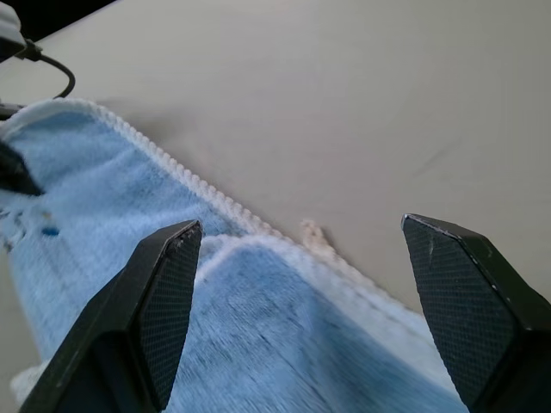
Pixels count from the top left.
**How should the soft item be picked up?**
Pinch it gently by a raised fold or edge and lift slowly so it doesn't snag.

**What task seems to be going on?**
The robot seems to be handling a piece of fabric on a flat surface, perhaps to fold or spread it.

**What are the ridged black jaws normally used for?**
They are used for gripping and holding objects.

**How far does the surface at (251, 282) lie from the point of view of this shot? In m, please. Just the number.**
0.140

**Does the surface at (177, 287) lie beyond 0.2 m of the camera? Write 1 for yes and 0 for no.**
0

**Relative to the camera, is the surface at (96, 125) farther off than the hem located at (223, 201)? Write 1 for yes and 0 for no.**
1

